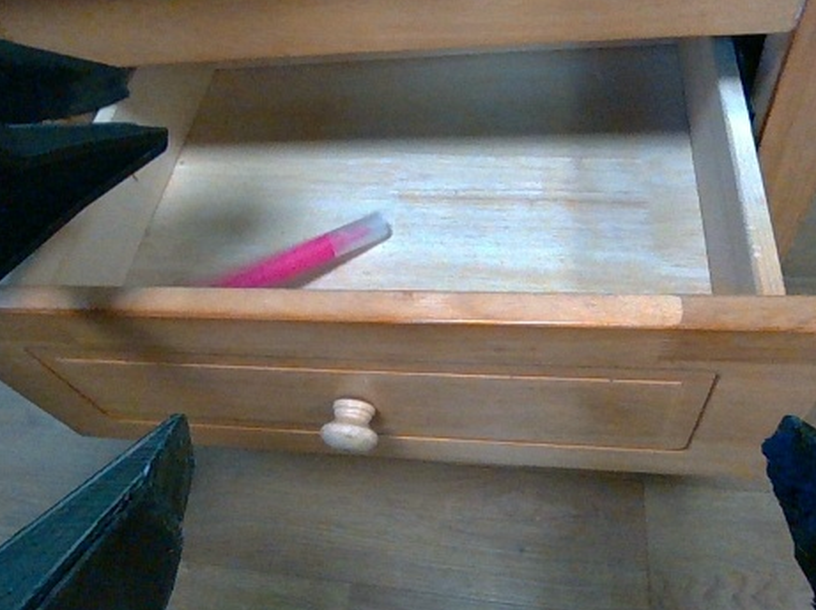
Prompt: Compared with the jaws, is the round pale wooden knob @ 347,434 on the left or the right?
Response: left

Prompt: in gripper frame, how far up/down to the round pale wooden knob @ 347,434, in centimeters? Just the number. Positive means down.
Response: 13.0

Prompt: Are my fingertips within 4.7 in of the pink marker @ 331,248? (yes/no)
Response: No.

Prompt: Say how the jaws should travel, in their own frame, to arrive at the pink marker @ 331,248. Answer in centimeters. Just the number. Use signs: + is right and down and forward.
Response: -5.2, 11.1, 26.6

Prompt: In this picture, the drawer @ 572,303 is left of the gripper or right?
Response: right

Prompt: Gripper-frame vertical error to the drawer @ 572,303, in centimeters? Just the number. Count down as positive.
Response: 5.5

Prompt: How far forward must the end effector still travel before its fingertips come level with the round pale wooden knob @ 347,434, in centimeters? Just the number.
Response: 14.0

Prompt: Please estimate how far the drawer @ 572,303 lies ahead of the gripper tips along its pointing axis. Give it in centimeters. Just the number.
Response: 12.2

